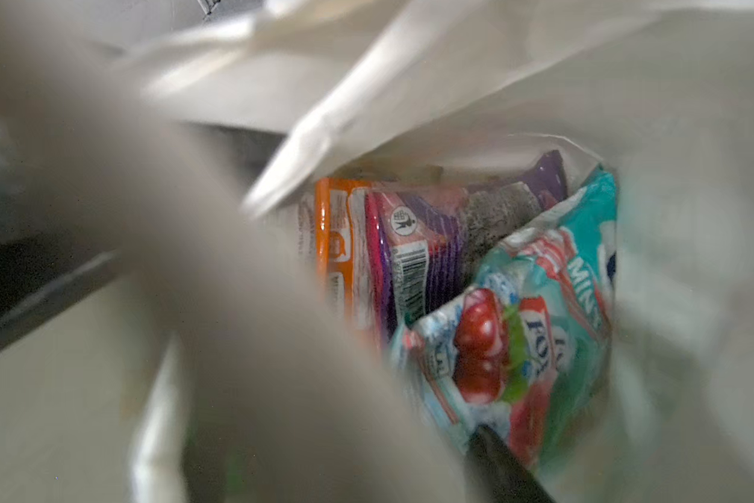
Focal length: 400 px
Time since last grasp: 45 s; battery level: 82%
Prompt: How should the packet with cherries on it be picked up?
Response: Pinch it gently, without crushing it.

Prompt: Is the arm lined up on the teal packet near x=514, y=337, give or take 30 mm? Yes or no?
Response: No.

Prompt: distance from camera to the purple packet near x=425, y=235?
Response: 170 mm.

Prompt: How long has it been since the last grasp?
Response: It has been 45 seconds since the last grasp.

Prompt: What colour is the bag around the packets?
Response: The bag is white.

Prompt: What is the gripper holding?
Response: Nothing that can be seen.

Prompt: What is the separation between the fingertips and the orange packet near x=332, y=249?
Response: 81 mm.

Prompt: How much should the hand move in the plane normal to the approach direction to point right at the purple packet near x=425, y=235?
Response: 34 mm right, 2 mm up.

